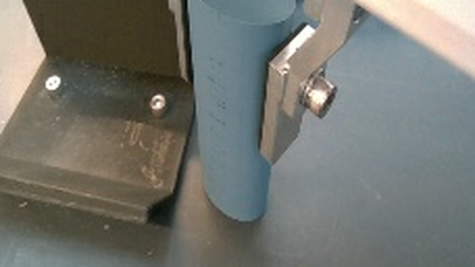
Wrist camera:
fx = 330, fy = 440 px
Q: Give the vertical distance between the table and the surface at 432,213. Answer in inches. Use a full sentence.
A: Relative to the table, the height of the surface at 432,213 is 0.0 in.
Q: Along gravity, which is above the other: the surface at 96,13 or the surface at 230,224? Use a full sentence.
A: Of the surface at 96,13 and the surface at 230,224, the surface at 96,13 is higher.
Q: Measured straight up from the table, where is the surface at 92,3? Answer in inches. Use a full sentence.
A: The surface at 92,3 is 1.8 in above the table.
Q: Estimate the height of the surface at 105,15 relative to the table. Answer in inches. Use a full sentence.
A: The surface at 105,15 is 1.6 in above the table.
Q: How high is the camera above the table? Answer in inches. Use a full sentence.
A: The camera is 6.5 in above the table.
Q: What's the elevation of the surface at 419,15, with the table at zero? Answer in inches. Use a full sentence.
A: The surface at 419,15 is 4.9 in above the table.
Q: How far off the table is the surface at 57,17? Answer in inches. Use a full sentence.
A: The surface at 57,17 is 1.4 in above the table.
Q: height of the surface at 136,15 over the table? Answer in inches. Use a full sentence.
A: Relative to the table, the height of the surface at 136,15 is 1.7 in.
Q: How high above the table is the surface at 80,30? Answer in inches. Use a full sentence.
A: Relative to the table, the height of the surface at 80,30 is 1.1 in.
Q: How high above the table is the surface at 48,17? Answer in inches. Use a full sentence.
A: Relative to the table, the height of the surface at 48,17 is 1.3 in.
